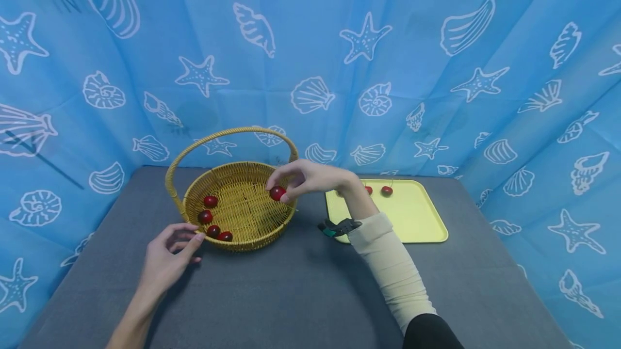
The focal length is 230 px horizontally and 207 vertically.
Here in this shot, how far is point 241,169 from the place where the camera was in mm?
632

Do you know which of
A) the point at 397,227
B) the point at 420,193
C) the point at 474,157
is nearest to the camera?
the point at 397,227

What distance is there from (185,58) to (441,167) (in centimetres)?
74.4

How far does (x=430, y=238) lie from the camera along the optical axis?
58.4 cm

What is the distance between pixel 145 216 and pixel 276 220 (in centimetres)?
32.7

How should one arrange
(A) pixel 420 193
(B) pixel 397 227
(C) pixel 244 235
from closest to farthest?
1. (C) pixel 244 235
2. (B) pixel 397 227
3. (A) pixel 420 193

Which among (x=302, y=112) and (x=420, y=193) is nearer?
(x=302, y=112)

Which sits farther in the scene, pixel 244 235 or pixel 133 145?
pixel 133 145

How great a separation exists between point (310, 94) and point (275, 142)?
178mm

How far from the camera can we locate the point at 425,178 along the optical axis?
29.50 inches

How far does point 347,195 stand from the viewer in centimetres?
42.2

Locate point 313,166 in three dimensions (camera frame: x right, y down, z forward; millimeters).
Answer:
(14, -15, 423)

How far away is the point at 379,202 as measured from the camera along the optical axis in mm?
667

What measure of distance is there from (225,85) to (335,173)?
312 mm

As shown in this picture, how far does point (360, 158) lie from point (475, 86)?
31.2 cm

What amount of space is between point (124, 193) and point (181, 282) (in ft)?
1.06

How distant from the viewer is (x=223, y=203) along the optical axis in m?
0.60

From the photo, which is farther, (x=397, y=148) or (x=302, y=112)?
(x=397, y=148)

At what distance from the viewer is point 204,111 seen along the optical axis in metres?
0.54

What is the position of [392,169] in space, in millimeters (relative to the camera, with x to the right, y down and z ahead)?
(271, -14, 724)

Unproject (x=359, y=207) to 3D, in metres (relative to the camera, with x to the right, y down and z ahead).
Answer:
(0.094, 0.067, 0.412)

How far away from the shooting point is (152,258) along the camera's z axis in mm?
390

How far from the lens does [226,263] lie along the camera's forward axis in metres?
0.51
